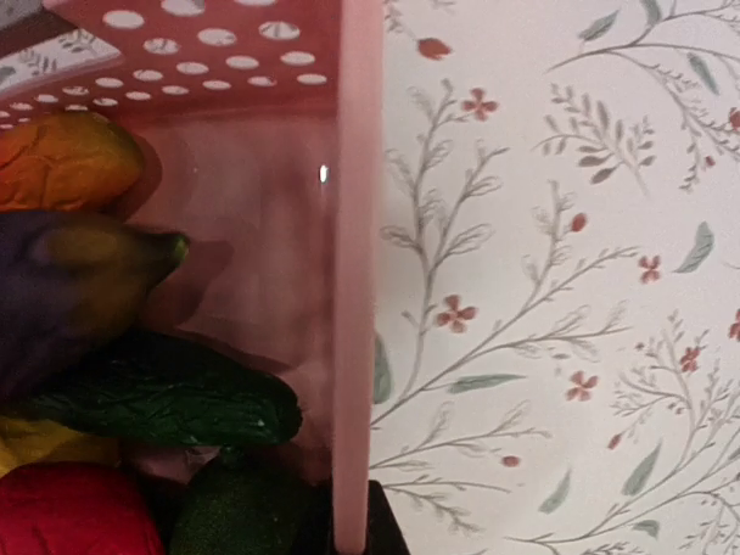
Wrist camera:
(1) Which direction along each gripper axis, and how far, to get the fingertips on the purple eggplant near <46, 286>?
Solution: 7.1 centimetres to the left, 5.2 centimetres up, 1.0 centimetres forward
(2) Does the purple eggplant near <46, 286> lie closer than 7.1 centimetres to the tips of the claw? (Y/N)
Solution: N
